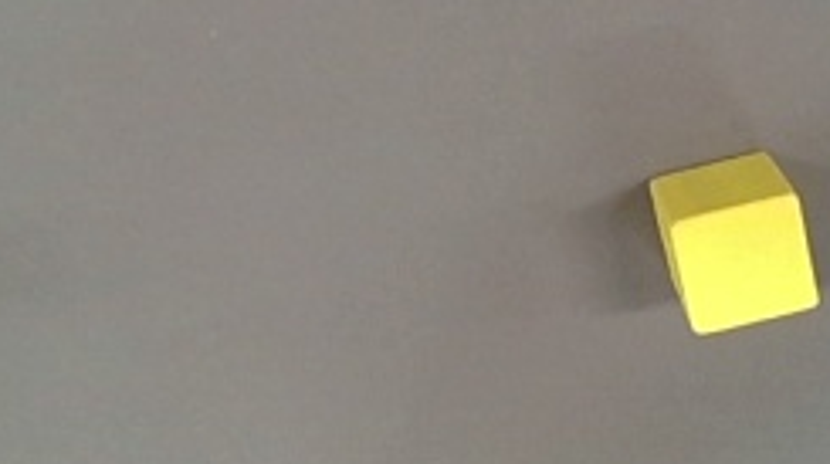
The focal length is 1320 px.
Operator: the yellow cube near x=733, y=218 how wide
A. 0.03 m B. 0.05 m
Robot: B
Operator: How far away from the viewer does the yellow cube near x=733, y=218 sit?
A. 0.49 m B. 0.32 m C. 0.21 m
Robot: A
